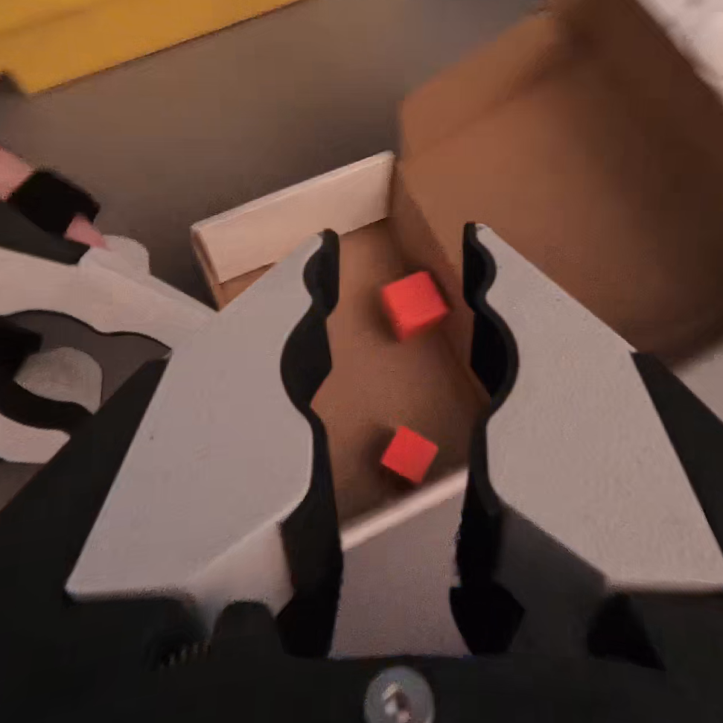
**Camera-to-spot at (548, 132) range (inches)? Round it.**
10

**How far does the spot at (563, 521) lie from the point of view of this shot (inches)? Round it.**
3

**Depth estimate for the spot at (502, 217), please. (Unit: inches) Round it.**
11

**Tell me the distance between the spot at (563, 521) and the spot at (524, 83). (Unit: inches) Round it.**
10

